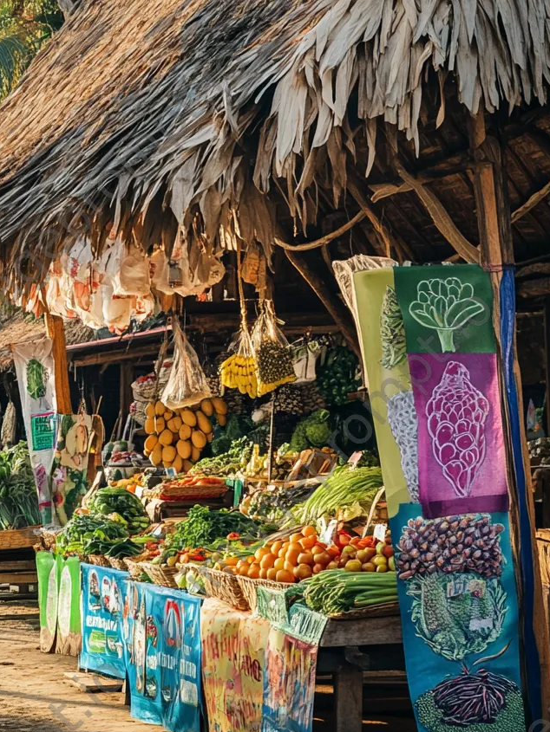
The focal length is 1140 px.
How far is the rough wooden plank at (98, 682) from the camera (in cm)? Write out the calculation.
Endpoints: (64, 677), (125, 683)
Real size ≈ 37.9 cm
Size in pixels = √((125 - 64)² + (683 - 677)²) = 61 px
Depth = focal length × real size / size in pixels = 1140 × 37.9 / 61 = 708.3 cm
